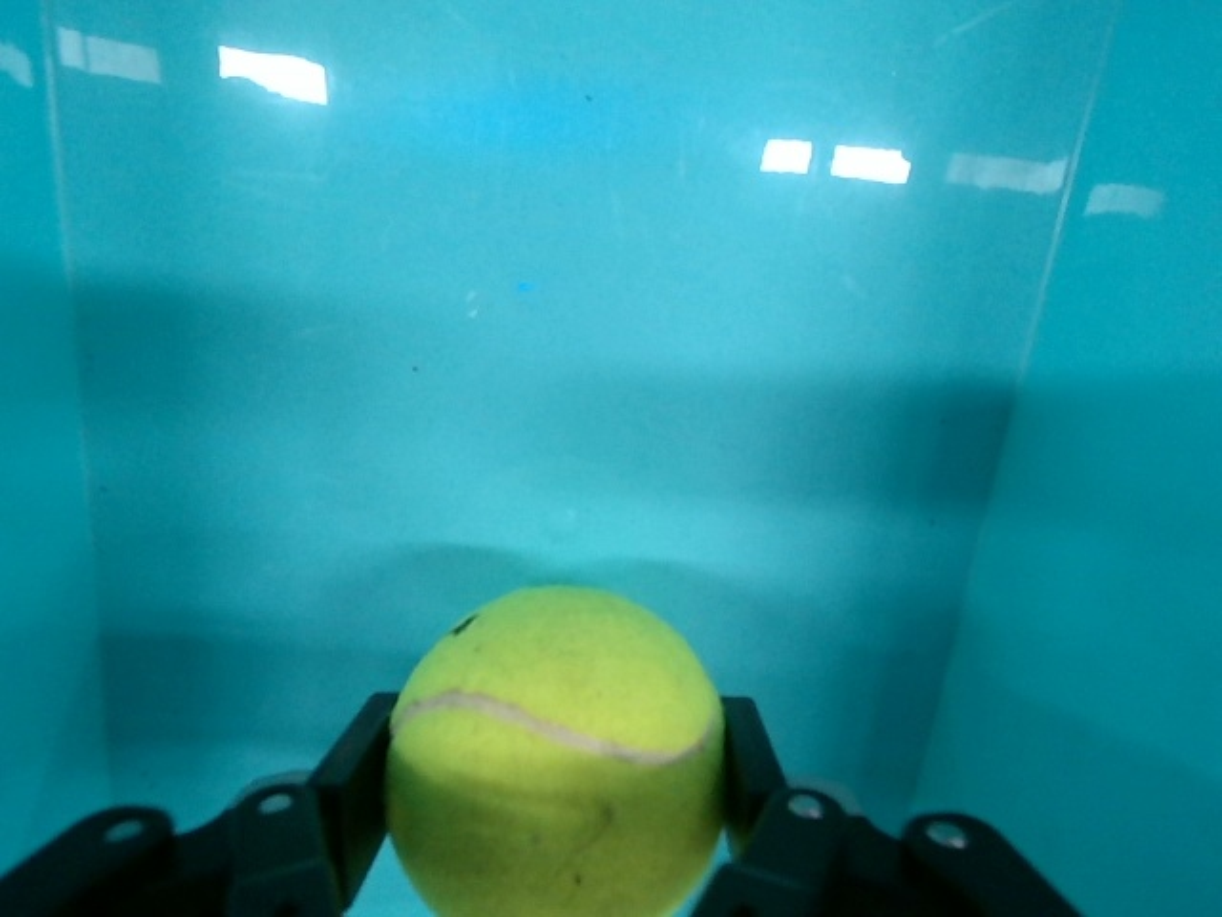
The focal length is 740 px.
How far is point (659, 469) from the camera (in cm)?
17.7
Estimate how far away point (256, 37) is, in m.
0.15
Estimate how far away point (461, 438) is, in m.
0.17
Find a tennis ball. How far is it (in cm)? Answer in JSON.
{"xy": [554, 765], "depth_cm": 11.5}
